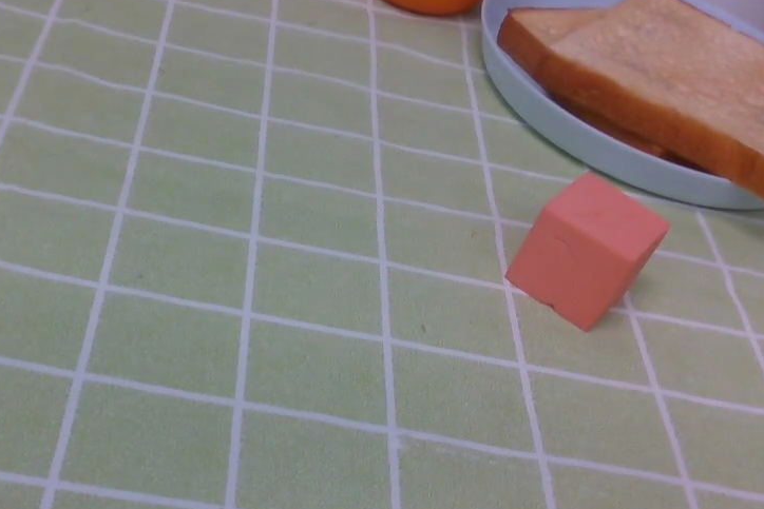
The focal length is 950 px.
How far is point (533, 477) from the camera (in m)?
0.293
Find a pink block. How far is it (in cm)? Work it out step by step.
Location: (585, 251)
Endpoints: (547, 305), (624, 192)
Size in the image = √((624 − 547)² + (305 − 192)²) = 137 px
Physical size ≈ 4.7 cm
Depth = focal length × physical size / size in the image = 950 × 4.7 / 137 = 32.6 cm
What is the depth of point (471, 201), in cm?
39.6
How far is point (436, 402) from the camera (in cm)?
30.8
